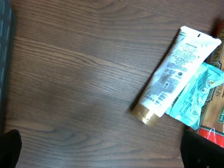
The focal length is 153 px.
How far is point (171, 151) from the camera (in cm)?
31.8
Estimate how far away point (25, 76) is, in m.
0.307
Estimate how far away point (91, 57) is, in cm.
31.3
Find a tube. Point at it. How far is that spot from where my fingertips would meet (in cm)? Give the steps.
Where the fingertips would meet: at (96, 138), depth ≈ 9.5 cm
Tube: at (175, 70), depth ≈ 28.3 cm
Forward = object depth - fingertip depth = 28.3 - 9.5 = 18.8 cm
Right of the fingertips ≈ 14.5 cm
Down from the fingertips ≈ -6.0 cm
Distance = √(forward² + right² + down²) = √(18.8² + 14.5² + (-6.0)²) = 24.5 cm
